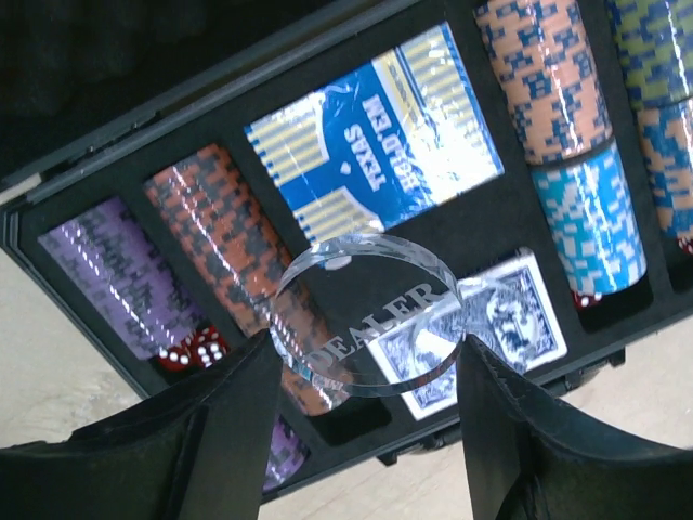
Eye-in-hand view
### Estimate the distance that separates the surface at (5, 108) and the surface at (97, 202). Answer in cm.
Around 4.5 centimetres.

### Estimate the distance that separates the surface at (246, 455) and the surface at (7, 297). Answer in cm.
Around 25.0 centimetres.

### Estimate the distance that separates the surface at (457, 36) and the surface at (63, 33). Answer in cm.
Around 14.6 centimetres.

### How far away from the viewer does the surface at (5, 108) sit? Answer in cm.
Around 19.3 centimetres.

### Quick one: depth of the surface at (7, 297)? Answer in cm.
Around 28.7 centimetres.

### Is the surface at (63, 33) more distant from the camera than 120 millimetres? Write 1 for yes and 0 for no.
1

